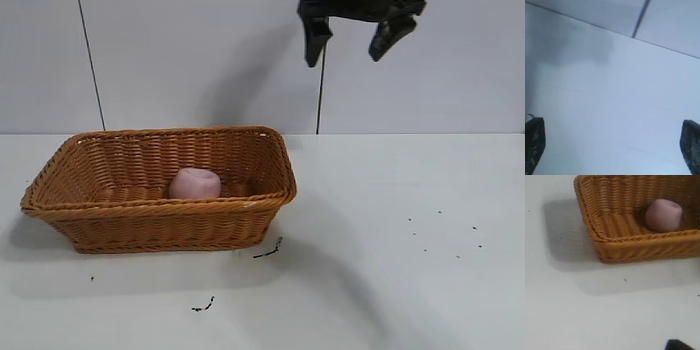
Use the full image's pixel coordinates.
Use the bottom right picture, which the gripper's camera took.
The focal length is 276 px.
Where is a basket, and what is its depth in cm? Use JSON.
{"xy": [638, 247], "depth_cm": 38.4}
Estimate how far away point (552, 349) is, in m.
0.35
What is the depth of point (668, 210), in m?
0.45
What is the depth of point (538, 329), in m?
0.37
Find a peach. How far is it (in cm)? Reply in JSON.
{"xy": [663, 215], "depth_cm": 45.4}
